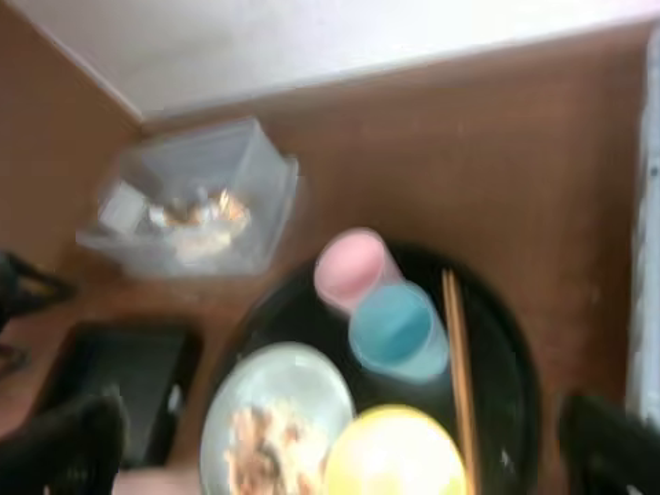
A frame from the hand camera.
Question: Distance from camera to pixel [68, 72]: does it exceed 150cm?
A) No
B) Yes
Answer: A

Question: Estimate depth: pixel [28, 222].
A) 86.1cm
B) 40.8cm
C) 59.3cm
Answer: A

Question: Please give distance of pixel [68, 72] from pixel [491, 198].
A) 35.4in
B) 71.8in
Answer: A

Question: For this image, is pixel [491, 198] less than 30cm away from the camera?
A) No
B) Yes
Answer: A

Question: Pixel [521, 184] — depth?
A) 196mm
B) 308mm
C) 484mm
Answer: C

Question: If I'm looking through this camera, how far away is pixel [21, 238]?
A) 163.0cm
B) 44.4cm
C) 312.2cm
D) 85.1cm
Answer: D

